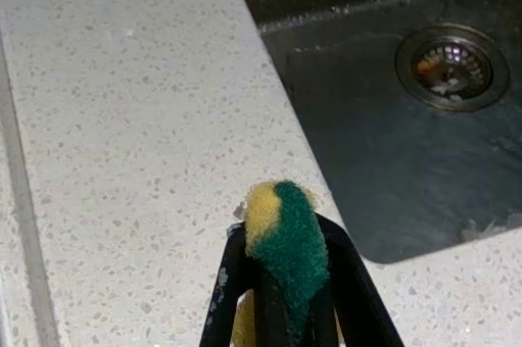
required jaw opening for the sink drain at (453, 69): 11.8 cm
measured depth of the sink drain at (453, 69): 69.9 cm
